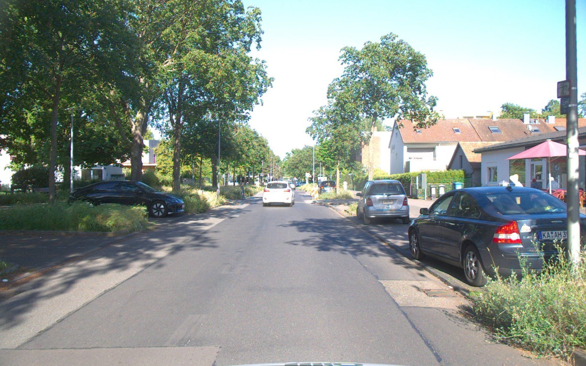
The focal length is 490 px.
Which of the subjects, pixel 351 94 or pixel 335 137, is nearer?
pixel 351 94

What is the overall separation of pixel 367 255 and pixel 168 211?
12.3m

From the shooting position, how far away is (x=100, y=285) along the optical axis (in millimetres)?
7610

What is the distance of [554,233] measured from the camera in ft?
22.4

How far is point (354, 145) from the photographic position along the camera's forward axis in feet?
131

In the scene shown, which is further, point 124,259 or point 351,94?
point 351,94

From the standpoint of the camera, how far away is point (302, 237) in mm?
13650

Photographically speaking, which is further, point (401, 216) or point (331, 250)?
point (401, 216)

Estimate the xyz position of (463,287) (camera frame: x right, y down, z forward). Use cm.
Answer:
(251, 156, 749)

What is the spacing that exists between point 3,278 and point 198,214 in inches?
598

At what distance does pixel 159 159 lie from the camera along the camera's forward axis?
7039 centimetres

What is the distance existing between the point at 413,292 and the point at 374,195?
10730 millimetres

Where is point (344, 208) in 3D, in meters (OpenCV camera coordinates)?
(2.68, 1.53, 28.17)

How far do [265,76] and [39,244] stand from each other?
22.0 m

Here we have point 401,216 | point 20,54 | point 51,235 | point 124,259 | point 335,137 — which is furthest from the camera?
point 335,137

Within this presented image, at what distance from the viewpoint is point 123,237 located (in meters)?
13.7

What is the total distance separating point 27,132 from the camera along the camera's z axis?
27261 millimetres

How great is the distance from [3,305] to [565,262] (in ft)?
24.1

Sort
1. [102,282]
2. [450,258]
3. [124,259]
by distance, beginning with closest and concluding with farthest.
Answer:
1. [102,282]
2. [450,258]
3. [124,259]

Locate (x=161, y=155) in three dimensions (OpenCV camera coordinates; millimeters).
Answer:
(-19799, -3409, 71542)

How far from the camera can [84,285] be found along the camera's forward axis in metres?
7.63

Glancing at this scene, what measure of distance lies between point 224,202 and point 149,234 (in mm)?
19404

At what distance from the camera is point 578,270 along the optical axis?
5965 millimetres
